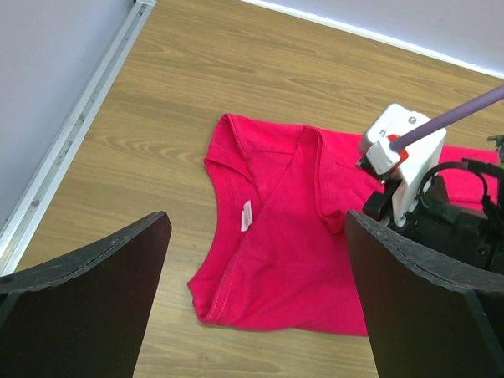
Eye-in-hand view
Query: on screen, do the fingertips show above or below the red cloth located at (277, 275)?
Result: above
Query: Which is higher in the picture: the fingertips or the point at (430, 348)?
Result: the fingertips
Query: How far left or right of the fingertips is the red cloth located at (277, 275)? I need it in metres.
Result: right by 0.015 metres
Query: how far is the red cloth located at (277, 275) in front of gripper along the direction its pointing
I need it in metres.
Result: around 0.059 metres
